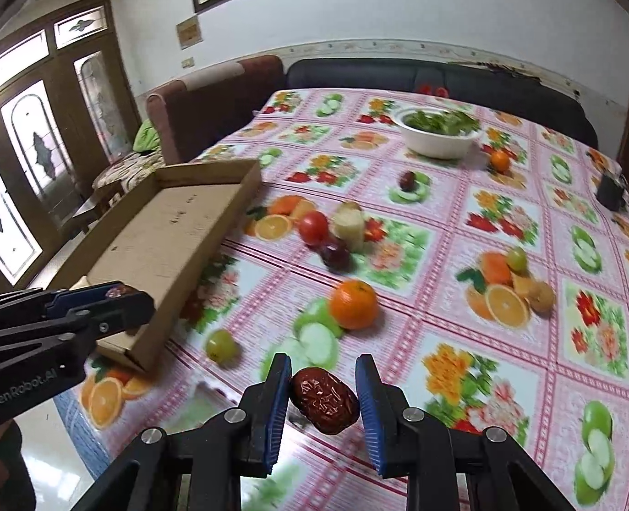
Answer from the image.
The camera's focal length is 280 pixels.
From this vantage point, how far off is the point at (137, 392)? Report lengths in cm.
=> 17.0
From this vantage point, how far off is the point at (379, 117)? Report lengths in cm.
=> 51.5
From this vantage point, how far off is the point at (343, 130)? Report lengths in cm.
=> 51.0
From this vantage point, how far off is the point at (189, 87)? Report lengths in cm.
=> 118.5
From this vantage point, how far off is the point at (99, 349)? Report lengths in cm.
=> 17.5
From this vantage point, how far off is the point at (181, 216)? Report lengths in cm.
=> 34.7
